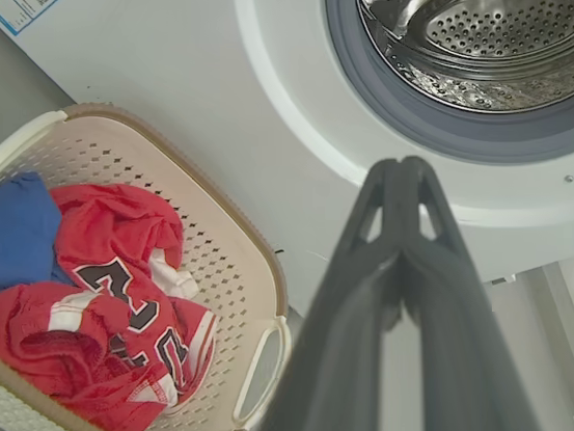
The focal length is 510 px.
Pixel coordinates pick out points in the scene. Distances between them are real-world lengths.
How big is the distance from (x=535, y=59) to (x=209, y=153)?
0.373 meters

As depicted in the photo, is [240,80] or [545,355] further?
[545,355]

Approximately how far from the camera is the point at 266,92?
53.0 centimetres

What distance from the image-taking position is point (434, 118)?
0.522 m

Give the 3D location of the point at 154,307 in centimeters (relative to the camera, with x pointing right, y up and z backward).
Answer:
(-12.0, -8.3, -54.1)

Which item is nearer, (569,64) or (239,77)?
(569,64)

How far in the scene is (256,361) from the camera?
0.559m

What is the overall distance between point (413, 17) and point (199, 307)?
0.386 metres

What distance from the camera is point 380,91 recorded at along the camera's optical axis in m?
0.510

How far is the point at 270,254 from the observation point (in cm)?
59.6

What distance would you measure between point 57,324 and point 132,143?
18.3 cm

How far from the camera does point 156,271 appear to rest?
61.2 cm

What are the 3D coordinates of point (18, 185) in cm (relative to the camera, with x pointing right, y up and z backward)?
(-23.9, 3.1, -53.4)

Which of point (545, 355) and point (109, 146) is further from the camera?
point (545, 355)

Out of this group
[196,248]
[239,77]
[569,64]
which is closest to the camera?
[569,64]

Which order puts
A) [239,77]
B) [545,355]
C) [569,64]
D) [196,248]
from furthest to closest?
[545,355] → [196,248] → [239,77] → [569,64]

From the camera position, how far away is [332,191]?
0.595 metres

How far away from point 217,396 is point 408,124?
1.074 feet

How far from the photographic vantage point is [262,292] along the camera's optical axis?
60.6 centimetres

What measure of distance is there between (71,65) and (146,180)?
0.496ft

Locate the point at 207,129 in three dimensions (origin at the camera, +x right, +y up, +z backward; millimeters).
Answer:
(-86, 96, -590)

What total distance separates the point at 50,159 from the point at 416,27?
38.0 cm

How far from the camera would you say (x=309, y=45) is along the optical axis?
49.9cm
